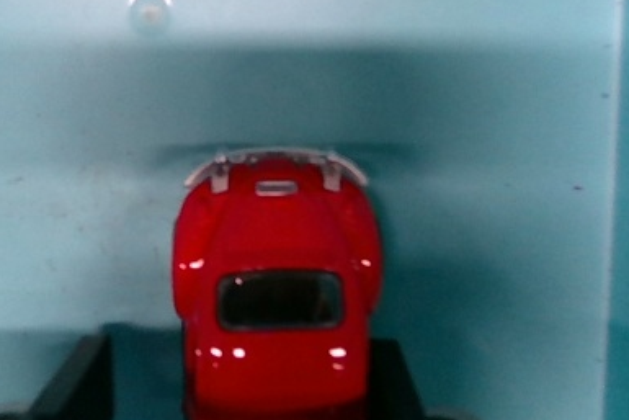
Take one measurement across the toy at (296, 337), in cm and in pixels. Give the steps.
Actual span ~ 3.7 cm
Endpoints: (184, 339), (369, 337)
Apparent span = sqrt((369 - 184)**2 + (339 - 337)**2) = 185 px
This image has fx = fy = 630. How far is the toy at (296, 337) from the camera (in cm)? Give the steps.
Depth = focal length * actual span / apparent span = 630 * 3.7 / 185 = 12.6 cm
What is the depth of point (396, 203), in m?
0.157
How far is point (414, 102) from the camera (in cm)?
15.1
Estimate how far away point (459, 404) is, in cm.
17.1
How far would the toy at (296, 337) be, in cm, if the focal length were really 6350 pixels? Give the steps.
Depth = focal length * actual span / apparent span = 6350 * 3.7 / 185 = 127.0 cm
